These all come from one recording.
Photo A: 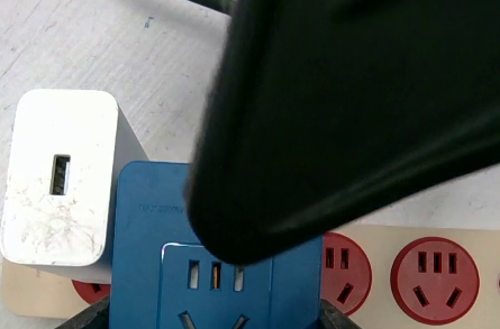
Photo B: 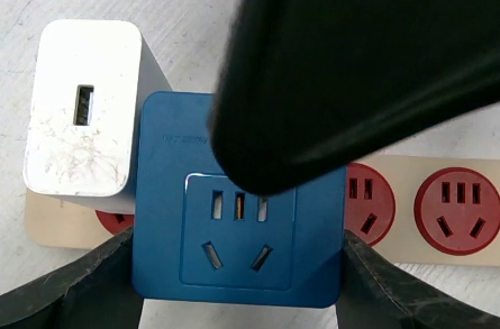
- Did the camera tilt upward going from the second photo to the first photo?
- Yes
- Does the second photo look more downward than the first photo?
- Yes
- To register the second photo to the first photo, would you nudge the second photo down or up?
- Down
